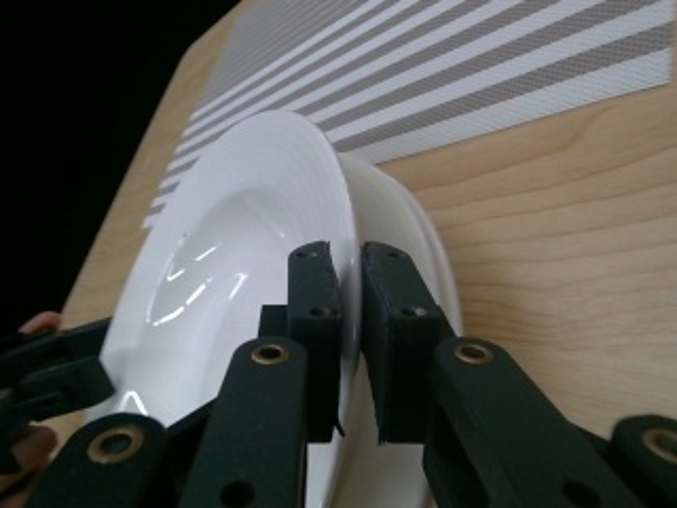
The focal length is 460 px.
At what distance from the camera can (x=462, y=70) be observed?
226mm

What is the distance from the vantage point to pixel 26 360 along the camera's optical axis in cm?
25.2

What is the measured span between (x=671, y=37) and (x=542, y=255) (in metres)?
0.084

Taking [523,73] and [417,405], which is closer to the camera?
[417,405]

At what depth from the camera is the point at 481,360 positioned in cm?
7.1

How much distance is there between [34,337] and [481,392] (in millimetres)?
289

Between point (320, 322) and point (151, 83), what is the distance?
1350 millimetres

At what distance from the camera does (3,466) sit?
21.9 centimetres

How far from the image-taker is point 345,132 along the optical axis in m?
0.277

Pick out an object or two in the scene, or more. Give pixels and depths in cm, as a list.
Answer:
- top plate (221,244): 21.1 cm
- grey-and-white striped placemat (496,64): 21.2 cm

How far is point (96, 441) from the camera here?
5.3cm

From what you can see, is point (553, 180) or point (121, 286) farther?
point (121, 286)

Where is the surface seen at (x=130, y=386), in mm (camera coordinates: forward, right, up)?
(217, -102, -65)

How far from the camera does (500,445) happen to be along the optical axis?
55 millimetres

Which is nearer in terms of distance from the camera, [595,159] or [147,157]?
[595,159]

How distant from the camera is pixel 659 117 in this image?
152 millimetres

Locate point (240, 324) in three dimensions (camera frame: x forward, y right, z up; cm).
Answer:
(20.3, -4.4, -3.2)
